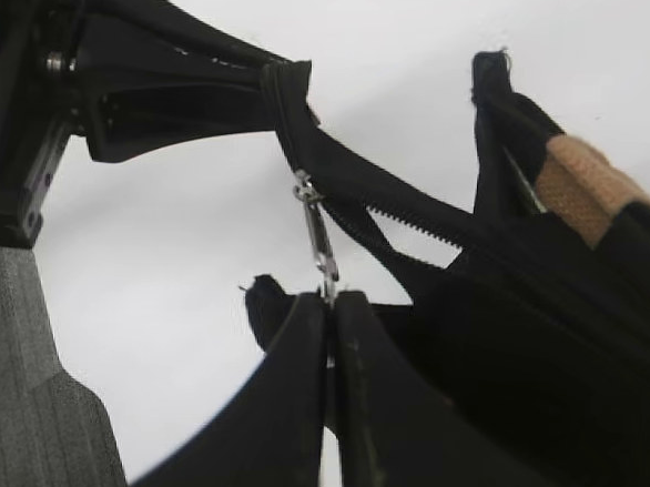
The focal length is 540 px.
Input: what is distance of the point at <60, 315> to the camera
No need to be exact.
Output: About 0.42 meters.
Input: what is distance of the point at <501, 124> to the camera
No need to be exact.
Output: About 0.15 meters.
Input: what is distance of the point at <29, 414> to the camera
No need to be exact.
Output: About 1.30 meters.
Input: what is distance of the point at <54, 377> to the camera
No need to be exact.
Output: About 1.31 meters.
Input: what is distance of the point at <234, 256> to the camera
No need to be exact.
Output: About 0.38 meters.
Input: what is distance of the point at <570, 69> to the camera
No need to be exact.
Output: About 0.34 meters.
